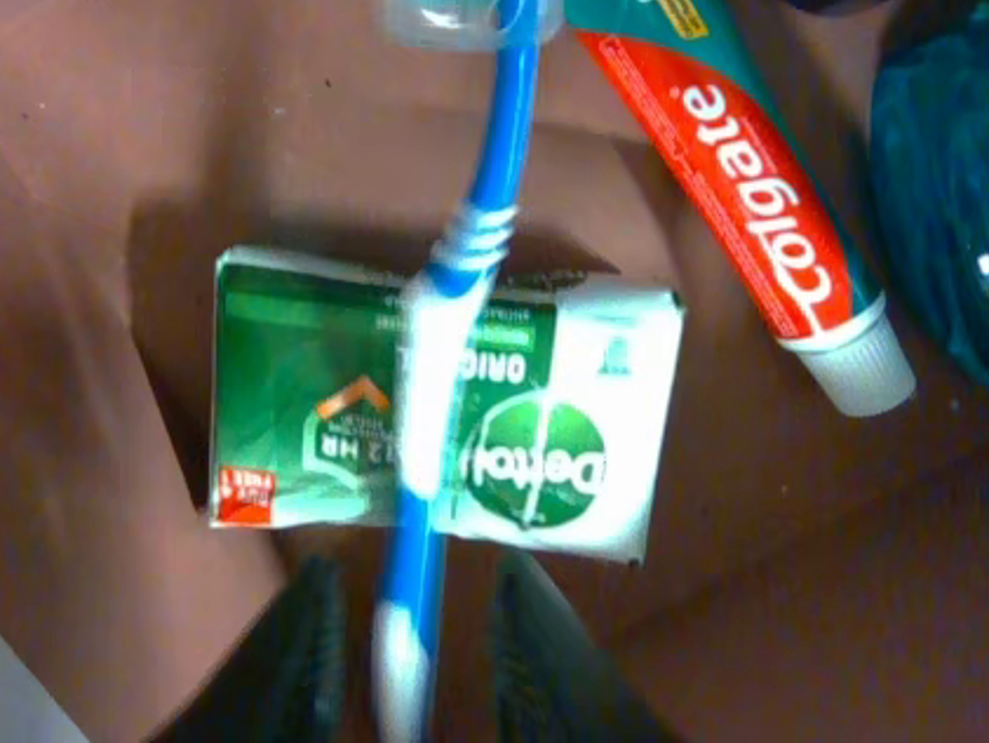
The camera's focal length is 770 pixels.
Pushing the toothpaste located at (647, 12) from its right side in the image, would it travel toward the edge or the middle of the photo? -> the middle
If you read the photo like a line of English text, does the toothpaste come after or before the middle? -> after
